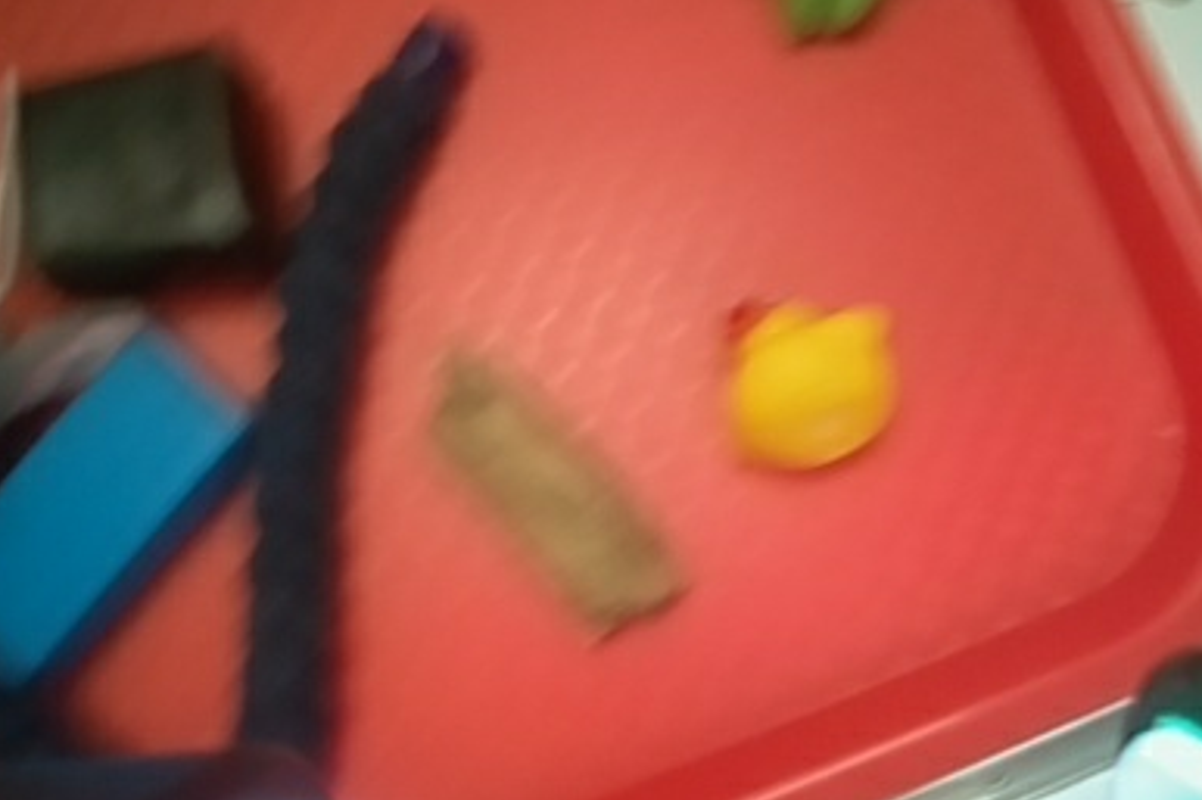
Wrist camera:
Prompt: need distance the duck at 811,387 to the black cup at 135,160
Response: Around 5.5 inches.

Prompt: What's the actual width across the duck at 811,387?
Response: Around 1.4 inches.

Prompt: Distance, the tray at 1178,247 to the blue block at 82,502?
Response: Around 9.1 inches.

